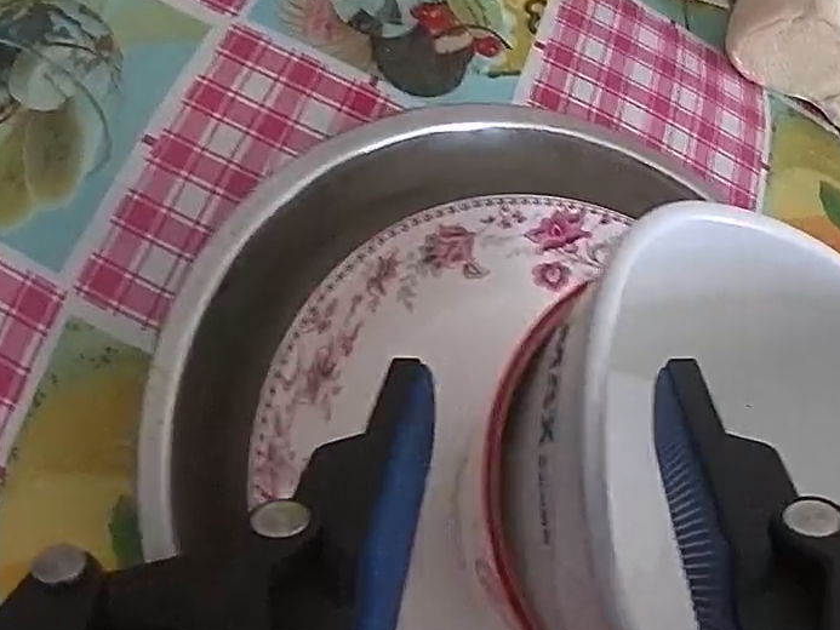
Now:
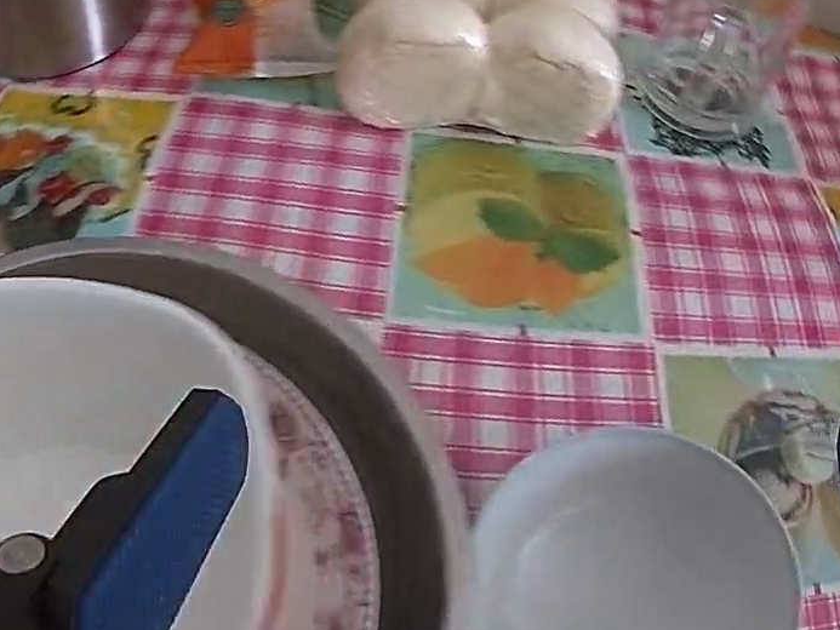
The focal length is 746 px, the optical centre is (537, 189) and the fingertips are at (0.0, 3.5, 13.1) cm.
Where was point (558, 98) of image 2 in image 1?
out of view
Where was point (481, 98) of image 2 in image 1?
out of view
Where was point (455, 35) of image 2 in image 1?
out of view
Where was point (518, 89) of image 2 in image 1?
out of view
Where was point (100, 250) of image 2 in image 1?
[575, 133]
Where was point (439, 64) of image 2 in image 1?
[837, 52]
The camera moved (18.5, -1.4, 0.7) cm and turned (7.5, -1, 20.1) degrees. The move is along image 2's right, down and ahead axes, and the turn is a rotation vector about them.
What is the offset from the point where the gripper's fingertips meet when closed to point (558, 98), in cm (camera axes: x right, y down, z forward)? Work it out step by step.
Match in image 1: out of view, so can't triangulate
Depth ≈ 38.2 cm
Right of the camera = (x - centre x) × depth / focal length = (558 - 537) × 38.2 / 746 = 1.1 cm
Down from the camera = (y - centre y) × depth / focal length = (98 - 189) × 38.2 / 746 = -4.7 cm
From the fingertips = (right, down, depth) - fingertips = (1.1, -4.7, 38.2) - (0.0, 3.5, 13.1) = (1.1, -8.2, 25.1) cm
Between the fingers? no
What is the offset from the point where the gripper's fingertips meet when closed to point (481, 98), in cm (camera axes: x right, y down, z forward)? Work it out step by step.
Match in image 1: out of view, so can't triangulate
Depth ≈ 38.3 cm
Right of the camera = (x - centre x) × depth / focal length = (481 - 537) × 38.3 / 746 = -2.9 cm
Down from the camera = (y - centre y) × depth / focal length = (98 - 189) × 38.3 / 746 = -4.7 cm
From the fingertips = (right, down, depth) - fingertips = (-2.9, -4.7, 38.3) - (0.0, 3.5, 13.1) = (-2.9, -8.2, 25.2) cm
Between the fingers? no
